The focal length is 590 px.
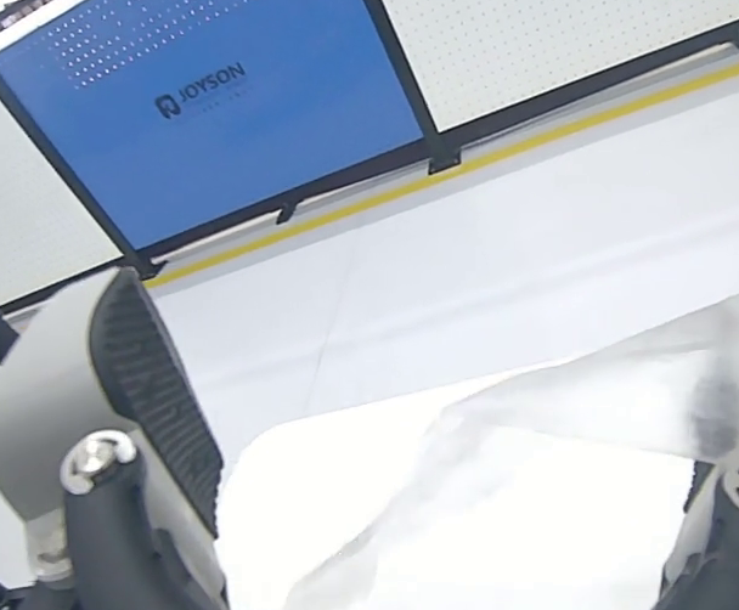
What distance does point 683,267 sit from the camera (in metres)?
1.221

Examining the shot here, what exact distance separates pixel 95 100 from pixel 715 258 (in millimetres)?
2251

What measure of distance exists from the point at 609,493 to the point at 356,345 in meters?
1.328

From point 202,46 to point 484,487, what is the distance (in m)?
2.227

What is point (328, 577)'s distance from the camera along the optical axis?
303 millimetres

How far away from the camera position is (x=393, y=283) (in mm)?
1741

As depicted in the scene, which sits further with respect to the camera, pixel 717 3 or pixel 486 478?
pixel 717 3

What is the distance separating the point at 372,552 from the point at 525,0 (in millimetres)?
2051

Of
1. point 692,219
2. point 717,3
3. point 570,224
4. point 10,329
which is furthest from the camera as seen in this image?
point 717,3

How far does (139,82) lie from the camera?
2259mm

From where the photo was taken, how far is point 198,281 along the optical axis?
2.454m

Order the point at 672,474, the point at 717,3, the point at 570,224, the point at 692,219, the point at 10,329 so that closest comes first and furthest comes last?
the point at 672,474
the point at 10,329
the point at 692,219
the point at 570,224
the point at 717,3

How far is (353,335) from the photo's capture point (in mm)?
1625

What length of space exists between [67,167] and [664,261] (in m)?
2.341

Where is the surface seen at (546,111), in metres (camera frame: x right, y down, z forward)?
(0.667, -0.735, 2.125)

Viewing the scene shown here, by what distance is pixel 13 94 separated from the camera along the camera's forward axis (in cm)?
232.1

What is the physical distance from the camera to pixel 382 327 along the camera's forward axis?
1586mm

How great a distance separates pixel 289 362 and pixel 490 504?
4.614 feet

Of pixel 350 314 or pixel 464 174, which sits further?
pixel 464 174

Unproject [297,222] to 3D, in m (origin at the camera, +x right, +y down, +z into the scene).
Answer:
(-0.300, -0.346, 2.479)

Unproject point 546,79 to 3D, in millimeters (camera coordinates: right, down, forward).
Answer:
(644, -826, 2048)

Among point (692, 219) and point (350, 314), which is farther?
point (350, 314)

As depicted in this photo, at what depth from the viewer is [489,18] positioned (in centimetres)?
195.8
